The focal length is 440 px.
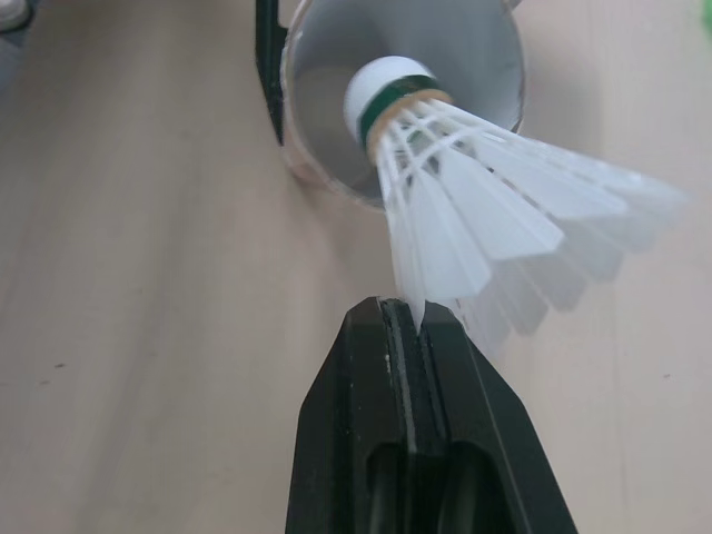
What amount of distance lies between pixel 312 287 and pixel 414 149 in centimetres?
15.1

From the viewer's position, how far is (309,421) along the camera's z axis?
0.063 meters

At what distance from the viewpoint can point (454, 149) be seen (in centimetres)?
9.2

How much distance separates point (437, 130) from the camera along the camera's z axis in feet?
0.329

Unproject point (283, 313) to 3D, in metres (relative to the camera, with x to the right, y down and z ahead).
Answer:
(-0.040, 0.024, 0.230)

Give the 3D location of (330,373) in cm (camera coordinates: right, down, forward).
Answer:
(-0.4, 1.7, 6.9)

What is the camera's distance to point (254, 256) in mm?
232

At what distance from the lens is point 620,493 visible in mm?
277

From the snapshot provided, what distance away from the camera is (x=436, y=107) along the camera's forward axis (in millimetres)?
100

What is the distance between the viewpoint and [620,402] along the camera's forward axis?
0.293 m

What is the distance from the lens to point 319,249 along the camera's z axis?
24.6 centimetres

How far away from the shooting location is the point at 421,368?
0.066 meters

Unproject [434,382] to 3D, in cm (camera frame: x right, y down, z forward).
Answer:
(1.1, 1.7, 6.4)
